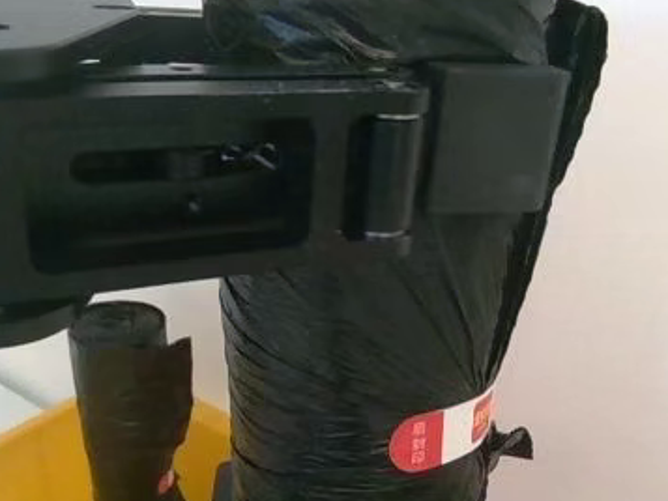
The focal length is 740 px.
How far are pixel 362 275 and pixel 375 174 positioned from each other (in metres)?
0.015

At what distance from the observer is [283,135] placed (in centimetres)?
8.8

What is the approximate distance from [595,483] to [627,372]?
0.054 metres

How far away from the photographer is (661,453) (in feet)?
0.913

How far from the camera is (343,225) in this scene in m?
0.094

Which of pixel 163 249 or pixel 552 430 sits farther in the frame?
pixel 552 430

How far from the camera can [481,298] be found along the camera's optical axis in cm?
10.6

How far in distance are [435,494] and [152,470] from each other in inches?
9.76

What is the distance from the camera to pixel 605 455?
293mm

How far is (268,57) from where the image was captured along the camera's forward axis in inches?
3.62

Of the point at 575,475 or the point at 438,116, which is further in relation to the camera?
the point at 575,475

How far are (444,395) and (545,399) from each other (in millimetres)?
211

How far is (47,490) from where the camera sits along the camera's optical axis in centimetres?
43.0

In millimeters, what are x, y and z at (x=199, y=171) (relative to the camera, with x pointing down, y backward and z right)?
(-9, -89, -16)

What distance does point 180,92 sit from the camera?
82mm

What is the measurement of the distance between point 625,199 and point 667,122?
0.029 m

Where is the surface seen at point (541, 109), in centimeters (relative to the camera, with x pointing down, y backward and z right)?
(-1.7, -9.3, 2.5)

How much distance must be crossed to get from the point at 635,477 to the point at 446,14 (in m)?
0.255

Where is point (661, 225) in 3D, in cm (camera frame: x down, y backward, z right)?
(-0.8, -25.9, 11.2)

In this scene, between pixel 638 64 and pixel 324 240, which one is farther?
pixel 638 64

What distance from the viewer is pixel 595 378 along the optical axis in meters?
0.287
